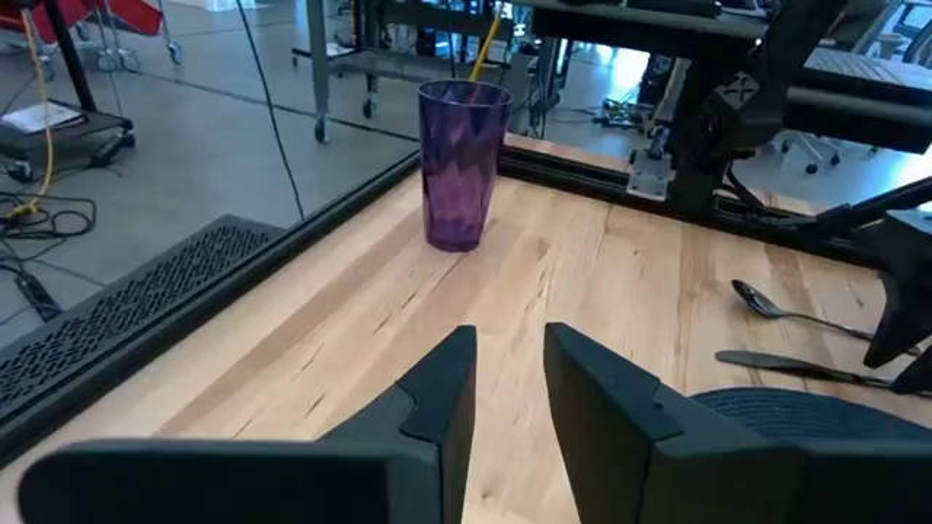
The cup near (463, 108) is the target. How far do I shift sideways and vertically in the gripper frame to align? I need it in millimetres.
Left 17 millimetres; up 45 millimetres.

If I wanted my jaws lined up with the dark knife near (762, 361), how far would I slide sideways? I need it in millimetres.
Right 241 millimetres.

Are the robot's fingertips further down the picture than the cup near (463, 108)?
Yes.

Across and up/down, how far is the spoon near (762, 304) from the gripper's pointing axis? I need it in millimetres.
Right 277 millimetres; down 137 millimetres.

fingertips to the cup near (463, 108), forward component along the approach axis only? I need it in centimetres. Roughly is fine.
33 centimetres.

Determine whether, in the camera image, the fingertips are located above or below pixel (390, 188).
Below.

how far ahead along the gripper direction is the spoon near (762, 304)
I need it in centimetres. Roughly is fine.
33 centimetres.

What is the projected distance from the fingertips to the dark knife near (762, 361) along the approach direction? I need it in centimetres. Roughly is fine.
26 centimetres.

